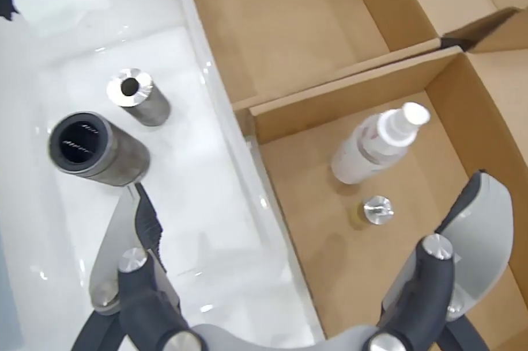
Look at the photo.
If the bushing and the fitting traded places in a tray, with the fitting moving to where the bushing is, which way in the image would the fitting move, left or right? left
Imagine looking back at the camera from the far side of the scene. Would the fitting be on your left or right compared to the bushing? left
